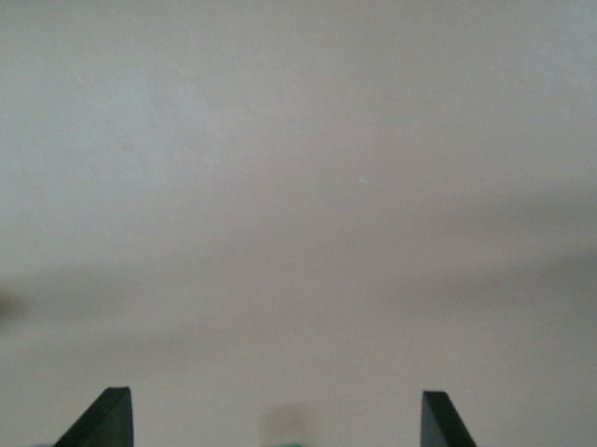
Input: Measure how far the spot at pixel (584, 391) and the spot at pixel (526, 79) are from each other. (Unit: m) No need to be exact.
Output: 0.34 meters.
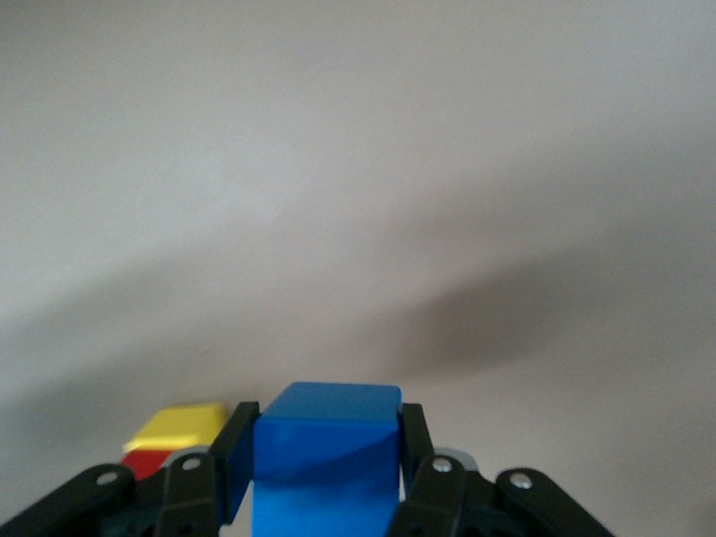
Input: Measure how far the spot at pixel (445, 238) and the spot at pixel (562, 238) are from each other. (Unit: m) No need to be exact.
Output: 0.08 meters.
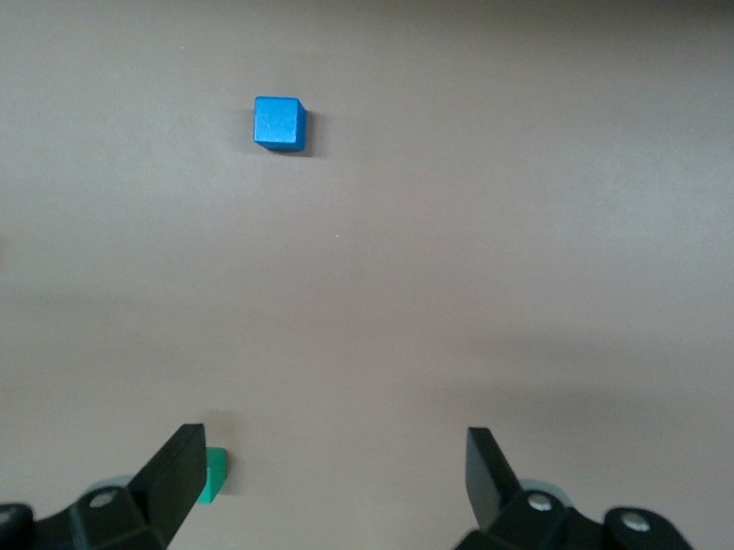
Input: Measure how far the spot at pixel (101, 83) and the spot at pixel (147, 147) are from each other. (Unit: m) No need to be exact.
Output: 0.09 meters.
